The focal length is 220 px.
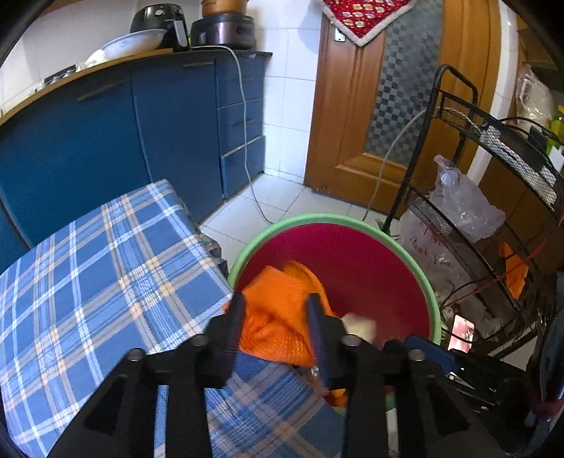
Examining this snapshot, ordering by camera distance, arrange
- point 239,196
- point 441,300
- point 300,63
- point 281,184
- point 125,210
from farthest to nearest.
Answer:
point 281,184 → point 239,196 → point 300,63 → point 441,300 → point 125,210

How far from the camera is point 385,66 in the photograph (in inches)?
27.31

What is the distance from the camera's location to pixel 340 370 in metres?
0.064

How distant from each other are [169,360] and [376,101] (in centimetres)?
109.9

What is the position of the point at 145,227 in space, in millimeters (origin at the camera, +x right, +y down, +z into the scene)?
(-167, -4, 233)

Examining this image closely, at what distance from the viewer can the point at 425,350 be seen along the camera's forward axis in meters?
0.132

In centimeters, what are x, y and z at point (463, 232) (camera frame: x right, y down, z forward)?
(33.9, 0.1, 30.6)

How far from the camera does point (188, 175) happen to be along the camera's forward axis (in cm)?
81.6

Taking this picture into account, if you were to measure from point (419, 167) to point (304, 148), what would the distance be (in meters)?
0.638

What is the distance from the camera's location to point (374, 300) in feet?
1.065

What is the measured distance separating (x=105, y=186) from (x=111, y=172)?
46 millimetres

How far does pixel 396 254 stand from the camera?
0.266 m

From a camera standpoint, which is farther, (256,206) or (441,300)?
(256,206)

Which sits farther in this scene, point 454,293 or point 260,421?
point 454,293

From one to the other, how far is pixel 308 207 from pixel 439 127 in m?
0.820

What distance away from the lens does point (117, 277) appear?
0.585 feet

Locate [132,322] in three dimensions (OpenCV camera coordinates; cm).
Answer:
(-13.2, 8.0, 14.7)

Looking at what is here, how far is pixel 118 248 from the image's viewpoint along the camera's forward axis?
0.677 ft

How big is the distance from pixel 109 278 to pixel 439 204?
0.519 m

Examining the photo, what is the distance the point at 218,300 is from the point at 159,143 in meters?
0.671

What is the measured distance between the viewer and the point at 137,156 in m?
0.556

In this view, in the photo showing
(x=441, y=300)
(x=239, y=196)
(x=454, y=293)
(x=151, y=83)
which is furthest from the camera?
(x=239, y=196)

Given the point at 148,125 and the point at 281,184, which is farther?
the point at 281,184
